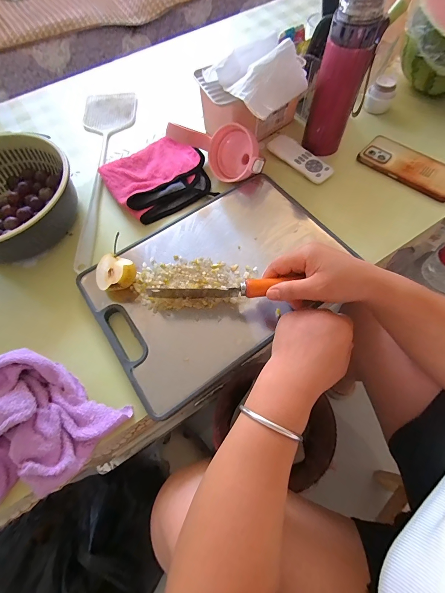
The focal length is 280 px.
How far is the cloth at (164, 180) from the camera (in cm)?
49.1
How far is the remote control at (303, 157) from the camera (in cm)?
49.9
